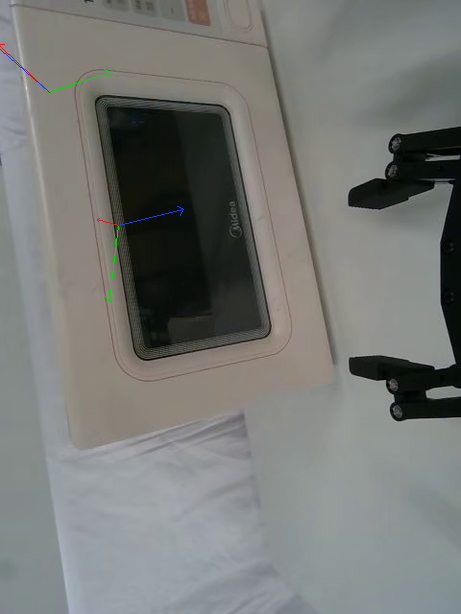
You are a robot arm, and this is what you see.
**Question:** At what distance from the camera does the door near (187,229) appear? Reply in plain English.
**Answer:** In this image, the depth of the door near (187,229) is roughly 0.34 meters.

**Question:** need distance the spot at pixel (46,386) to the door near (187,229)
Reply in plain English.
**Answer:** The estimated distance from the door near (187,229) to the spot at pixel (46,386) is 0.40 meters.

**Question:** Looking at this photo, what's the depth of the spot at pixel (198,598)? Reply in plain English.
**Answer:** Looking through the camera, the spot at pixel (198,598) is about 0.63 meters away.

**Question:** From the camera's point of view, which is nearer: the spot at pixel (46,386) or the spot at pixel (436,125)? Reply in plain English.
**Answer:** Of the spot at pixel (46,386) and the spot at pixel (436,125), nearest the camera position is the spot at pixel (436,125).

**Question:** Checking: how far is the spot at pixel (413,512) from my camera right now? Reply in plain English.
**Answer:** In camera coordinates, the spot at pixel (413,512) has a depth of 0.34 meters.

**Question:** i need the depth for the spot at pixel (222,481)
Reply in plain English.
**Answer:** Looking through the camera, the spot at pixel (222,481) is about 0.67 meters away.

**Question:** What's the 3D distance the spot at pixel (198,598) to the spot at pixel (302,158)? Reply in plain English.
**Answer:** The vector from the spot at pixel (198,598) to the spot at pixel (302,158) has a length of 0.69 meters.

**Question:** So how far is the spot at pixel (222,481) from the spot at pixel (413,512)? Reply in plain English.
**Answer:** The segment joining the spot at pixel (222,481) and the spot at pixel (413,512) has a length of 0.40 meters.

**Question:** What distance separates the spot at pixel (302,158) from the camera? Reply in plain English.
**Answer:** The distance from the camera to the spot at pixel (302,158) is 0.39 meters.

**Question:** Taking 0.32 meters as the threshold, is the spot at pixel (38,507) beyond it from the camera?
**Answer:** yes

